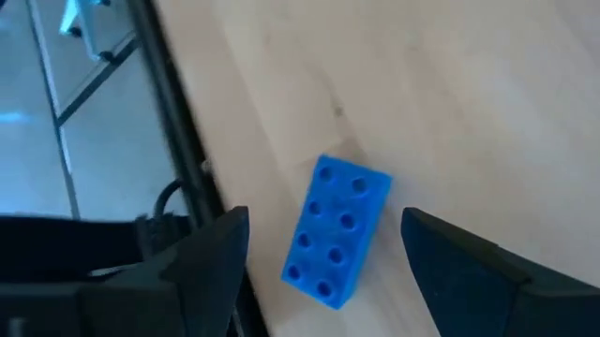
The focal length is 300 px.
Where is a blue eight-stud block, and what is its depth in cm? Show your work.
Pixel: (335, 232)
Endpoints: (312, 296), (356, 165)
Apparent size = sqrt((356 - 312)^2 + (296 - 165)^2) = 138 px
Real size: about 6.3 cm
Distance from the camera = focal length * real size / apparent size = 300 * 6.3 / 138 = 13.7 cm
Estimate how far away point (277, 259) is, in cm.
17.7
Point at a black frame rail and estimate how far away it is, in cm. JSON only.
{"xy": [173, 111], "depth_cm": 22.0}
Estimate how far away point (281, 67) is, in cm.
18.2
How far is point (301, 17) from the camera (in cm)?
17.7
